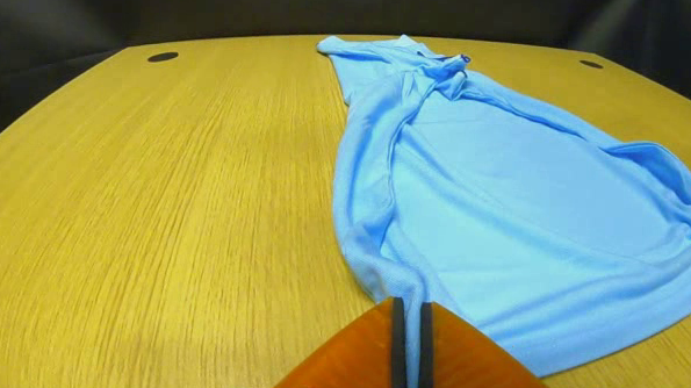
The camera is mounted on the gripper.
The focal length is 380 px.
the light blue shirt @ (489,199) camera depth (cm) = 23
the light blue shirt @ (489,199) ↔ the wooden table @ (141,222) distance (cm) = 22
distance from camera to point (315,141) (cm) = 30
